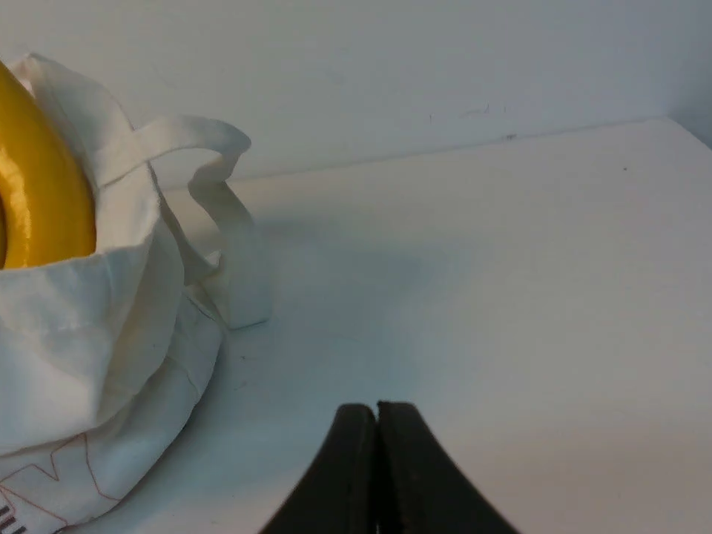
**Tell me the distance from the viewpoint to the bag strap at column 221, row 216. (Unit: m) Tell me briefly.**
Approximately 0.36 metres.

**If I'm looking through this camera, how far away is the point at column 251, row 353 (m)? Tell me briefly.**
The depth is 0.37 metres.

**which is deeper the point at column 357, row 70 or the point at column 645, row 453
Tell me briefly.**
That would be the point at column 357, row 70.

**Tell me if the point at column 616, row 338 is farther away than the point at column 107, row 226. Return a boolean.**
True

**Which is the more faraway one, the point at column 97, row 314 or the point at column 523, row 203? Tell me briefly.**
Looks like the point at column 523, row 203.

